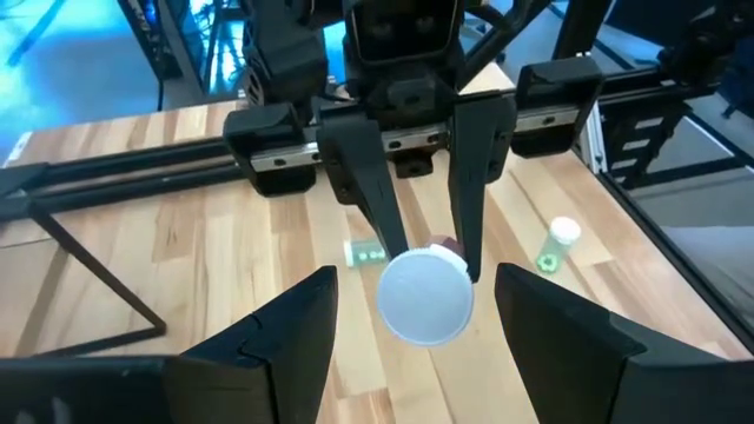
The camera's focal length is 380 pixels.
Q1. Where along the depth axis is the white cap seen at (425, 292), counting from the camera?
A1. 0.103 meters

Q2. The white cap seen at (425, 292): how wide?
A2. 0.027 meters

